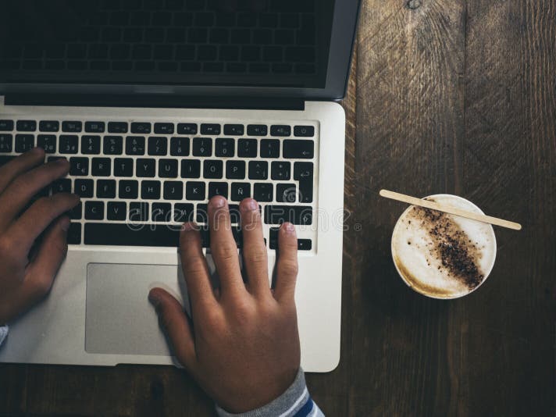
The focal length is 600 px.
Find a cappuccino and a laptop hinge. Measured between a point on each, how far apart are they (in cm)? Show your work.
Cappuccino: at (443, 249), depth ≈ 49.4 cm
Laptop hinge: at (155, 101), depth ≈ 51.5 cm
Offset in the image plane ≈ 26.9 cm
Depth offset = 51.5 − 49.4 = 2.1 cm
Distance = √(offset in the image plane² + depth offset²) = √(26.9² + 2.1²) = 27.0 cm
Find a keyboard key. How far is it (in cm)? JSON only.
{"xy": [130, 235], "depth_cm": 50.7}
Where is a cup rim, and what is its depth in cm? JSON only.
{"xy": [434, 296], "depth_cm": 49.1}
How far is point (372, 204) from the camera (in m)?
0.528
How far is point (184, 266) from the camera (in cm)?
49.9
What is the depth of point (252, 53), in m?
0.468
